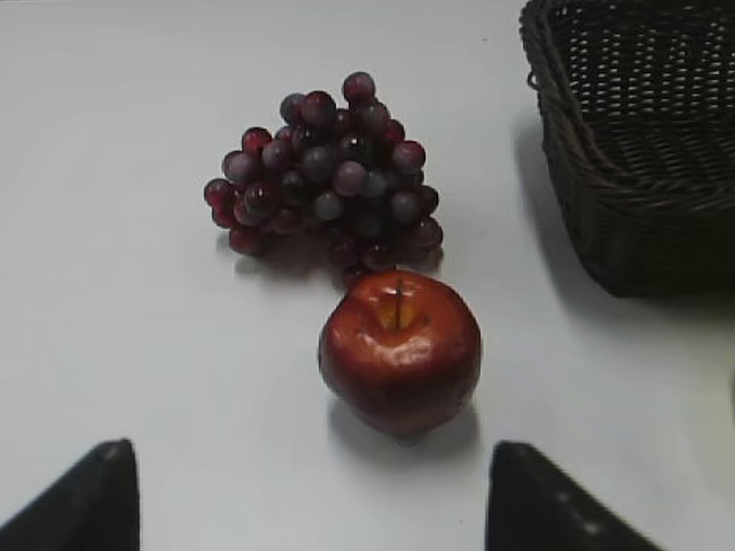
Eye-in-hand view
Prompt: The grape seen at x=329, y=179: nearer than 0.2m to the end effector's fingertips?
Response: No.

Prompt: Determine whether the gripper is lined up with the dark red apple seen at x=399, y=352 to a tolerance of 0.03m.
Response: No.

Prompt: camera to the dark red apple seen at x=399, y=352 distance pls
Reply in plain English.
Response: The distance from the camera to the dark red apple seen at x=399, y=352 is 0.337m.

